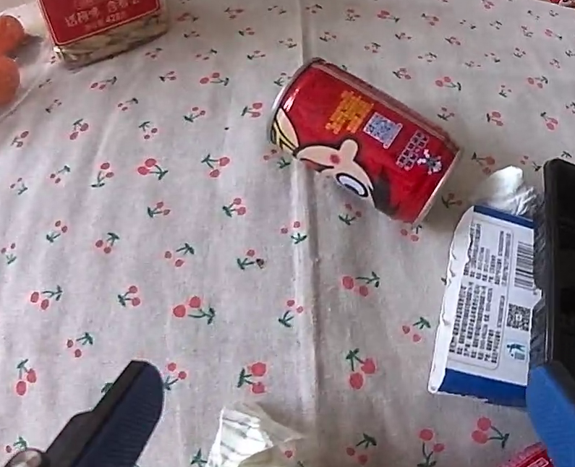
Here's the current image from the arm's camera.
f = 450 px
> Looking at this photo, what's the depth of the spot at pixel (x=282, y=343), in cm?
18.5
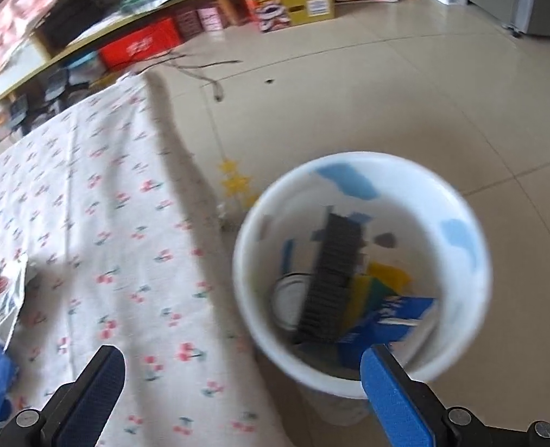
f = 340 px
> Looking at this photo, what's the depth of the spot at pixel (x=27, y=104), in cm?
88.1
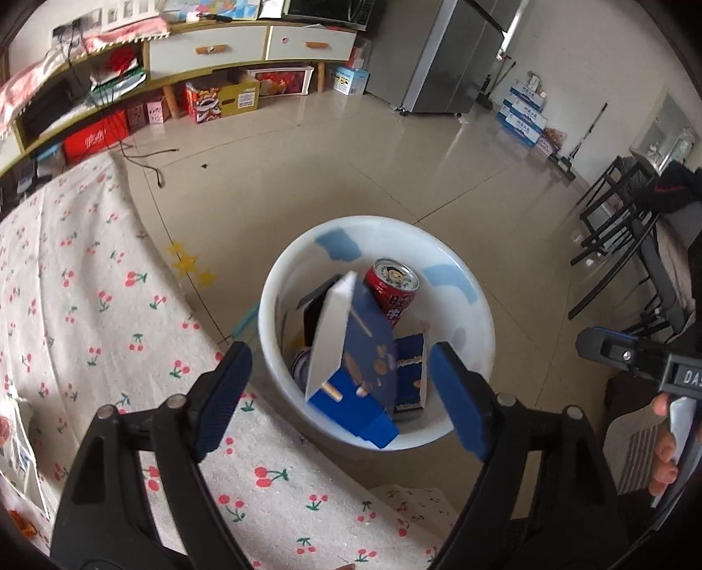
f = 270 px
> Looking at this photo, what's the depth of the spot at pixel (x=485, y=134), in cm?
153.7
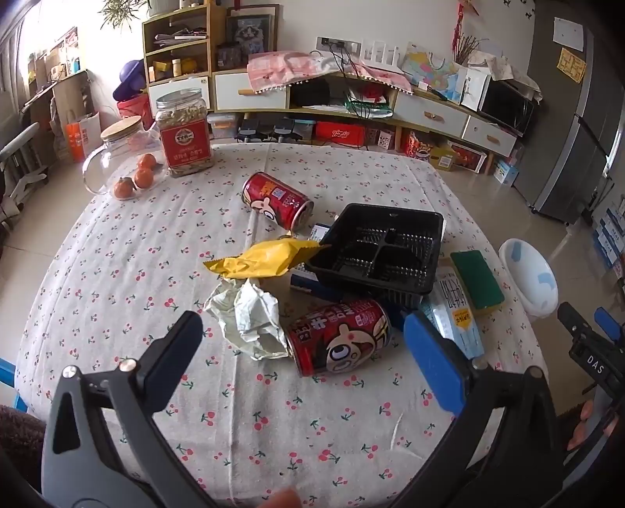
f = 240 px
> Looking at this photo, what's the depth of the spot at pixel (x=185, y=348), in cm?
8.5
